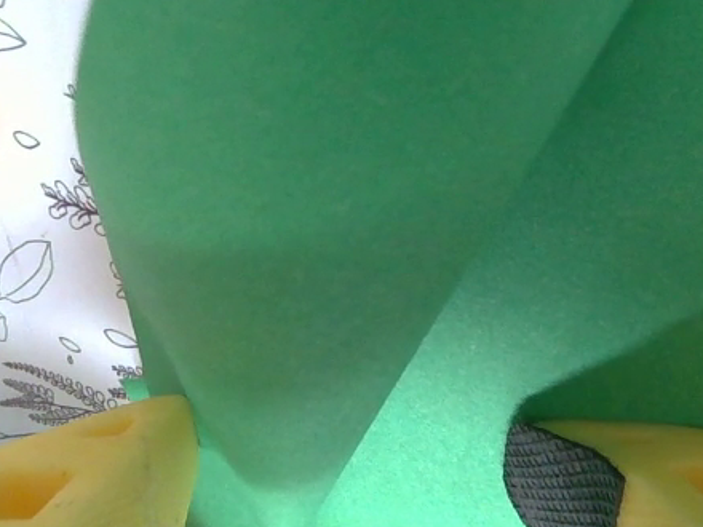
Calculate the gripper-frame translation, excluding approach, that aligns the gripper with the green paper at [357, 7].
0.003 metres to the left / 0.061 metres up
